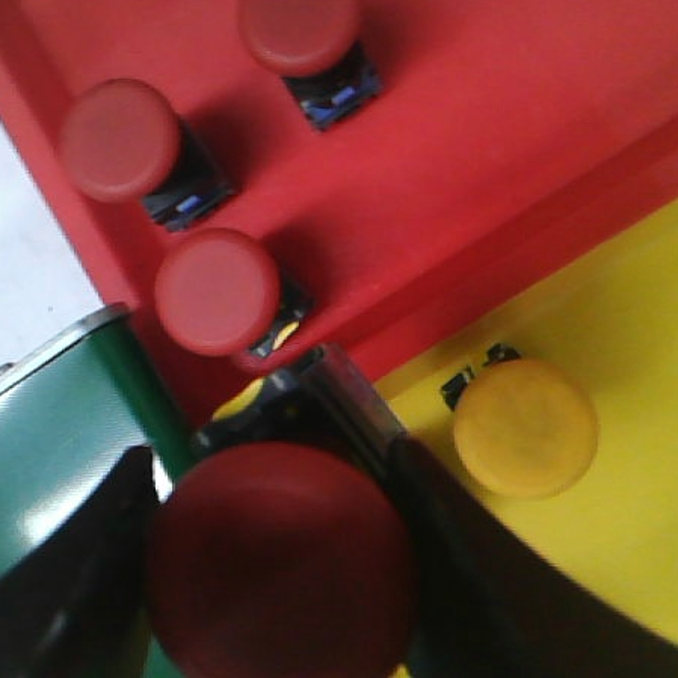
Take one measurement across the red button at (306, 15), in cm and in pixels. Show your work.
True span: about 3.7 cm
Endpoints: (239, 15), (361, 15)
Apparent span = 361 - 239 = 122 px
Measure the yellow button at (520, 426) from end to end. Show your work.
True span: about 3.8 cm
Endpoints: (474, 380), (575, 481)
Apparent span = sqrt((575 - 474)^2 + (481 - 380)^2) = 143 px
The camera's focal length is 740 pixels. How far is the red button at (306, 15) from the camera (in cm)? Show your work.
Distance from the camera = focal length * true span / apparent span = 740 * 3.7 / 122 = 22.4 cm
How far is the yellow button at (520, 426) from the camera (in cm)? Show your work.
Distance from the camera = focal length * true span / apparent span = 740 * 3.8 / 143 = 19.7 cm
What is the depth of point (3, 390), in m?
0.243
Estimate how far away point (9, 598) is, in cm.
7.4
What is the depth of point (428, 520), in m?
0.089
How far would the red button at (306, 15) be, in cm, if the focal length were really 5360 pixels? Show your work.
Distance from the camera = focal length * true span / apparent span = 5360 * 3.7 / 122 = 162.6 cm
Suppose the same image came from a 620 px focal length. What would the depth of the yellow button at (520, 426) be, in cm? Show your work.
Distance from the camera = focal length * true span / apparent span = 620 * 3.8 / 143 = 16.5 cm
